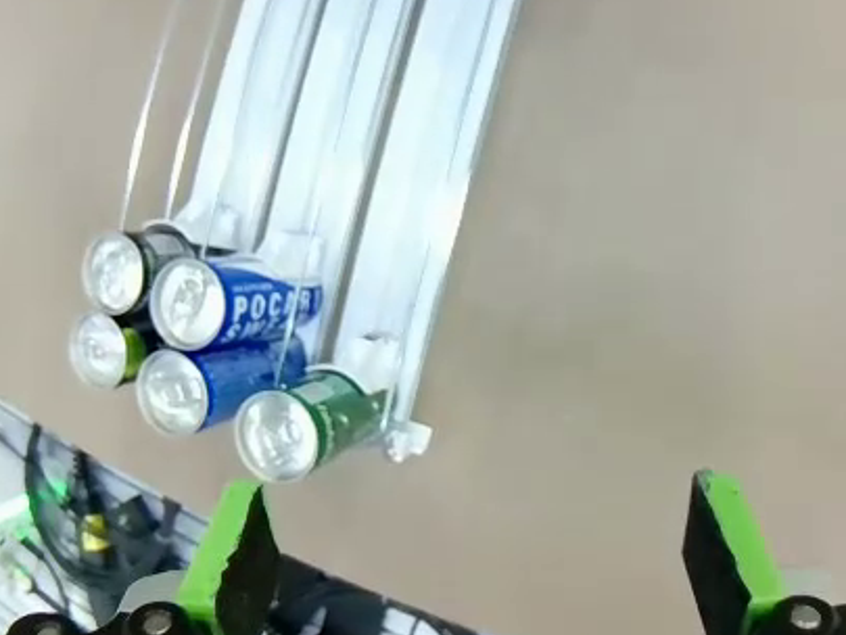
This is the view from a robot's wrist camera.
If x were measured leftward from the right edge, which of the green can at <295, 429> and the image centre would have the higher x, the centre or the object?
The object
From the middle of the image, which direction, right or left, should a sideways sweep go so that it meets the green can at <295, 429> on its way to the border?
Left
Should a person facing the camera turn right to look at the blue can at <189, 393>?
Yes
